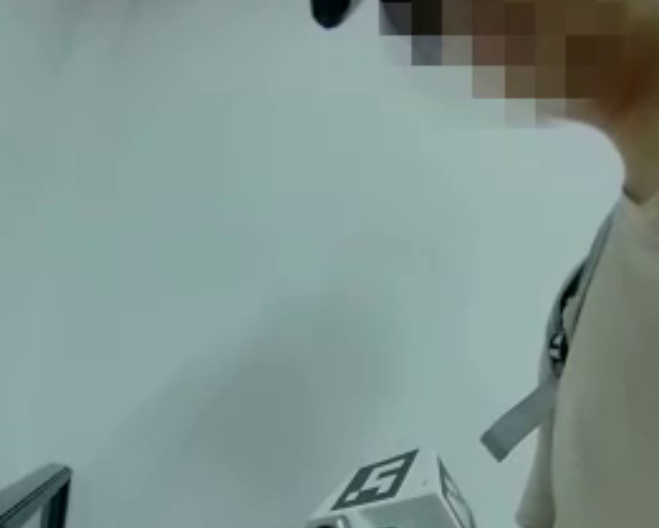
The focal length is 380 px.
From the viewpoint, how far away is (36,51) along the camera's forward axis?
32.07 inches

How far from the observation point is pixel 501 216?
2.401ft

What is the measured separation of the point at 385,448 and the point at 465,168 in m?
0.539

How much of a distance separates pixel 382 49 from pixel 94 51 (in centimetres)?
79.8

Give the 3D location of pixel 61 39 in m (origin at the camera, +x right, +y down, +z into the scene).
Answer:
(-0.727, -0.729, 0.919)

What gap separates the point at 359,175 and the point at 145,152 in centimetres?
46.1

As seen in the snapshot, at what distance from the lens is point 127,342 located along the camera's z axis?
602 mm

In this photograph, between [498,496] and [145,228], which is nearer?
[498,496]

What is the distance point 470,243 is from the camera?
2.313 feet

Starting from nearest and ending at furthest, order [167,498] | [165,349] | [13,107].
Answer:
[167,498], [165,349], [13,107]

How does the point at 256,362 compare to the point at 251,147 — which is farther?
the point at 251,147

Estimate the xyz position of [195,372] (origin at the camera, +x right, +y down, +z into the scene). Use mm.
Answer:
(-216, 177, 585)

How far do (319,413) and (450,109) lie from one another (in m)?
0.677

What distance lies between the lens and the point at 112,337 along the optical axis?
605 mm

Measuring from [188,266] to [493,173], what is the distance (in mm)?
609

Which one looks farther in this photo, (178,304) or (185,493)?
(178,304)

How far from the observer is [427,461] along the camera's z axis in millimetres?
214

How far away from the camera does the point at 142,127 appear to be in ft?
2.697

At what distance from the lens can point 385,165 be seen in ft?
2.532

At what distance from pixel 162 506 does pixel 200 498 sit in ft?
0.223

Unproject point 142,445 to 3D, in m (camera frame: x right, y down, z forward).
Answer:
(-0.297, 0.297, 0.523)

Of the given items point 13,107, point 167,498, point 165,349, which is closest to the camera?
point 167,498

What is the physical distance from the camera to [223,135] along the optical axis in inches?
31.57
